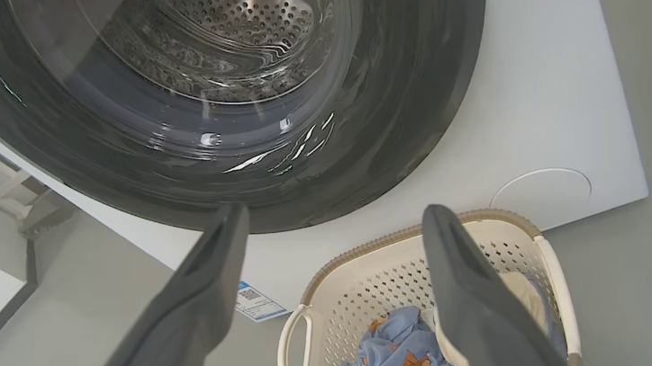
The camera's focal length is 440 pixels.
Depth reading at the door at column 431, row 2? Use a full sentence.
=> Measured from the camera, the door at column 431, row 2 is 32.0 cm away.
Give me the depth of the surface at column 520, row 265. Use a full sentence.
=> The surface at column 520, row 265 has a depth from the camera of 51.6 cm.
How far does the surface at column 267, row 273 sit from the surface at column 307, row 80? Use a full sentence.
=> The direct distance between the surface at column 307, row 80 and the surface at column 267, row 273 works out to 31.4 cm.
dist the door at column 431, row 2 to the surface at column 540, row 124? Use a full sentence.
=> A string stretched from the door at column 431, row 2 to the surface at column 540, row 124 would measure 19.8 cm.
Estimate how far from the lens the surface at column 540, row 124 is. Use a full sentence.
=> Looking through the camera, the surface at column 540, row 124 is about 44.2 cm away.
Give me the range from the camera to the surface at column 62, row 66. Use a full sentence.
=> Along the camera's viewing axis, the surface at column 62, row 66 is 43.5 cm out.
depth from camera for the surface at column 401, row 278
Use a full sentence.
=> The surface at column 401, row 278 is at a depth of 57.8 cm.
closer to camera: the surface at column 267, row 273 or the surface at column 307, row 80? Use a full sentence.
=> Of the surface at column 267, row 273 and the surface at column 307, row 80, the shallower in depth is the surface at column 307, row 80.
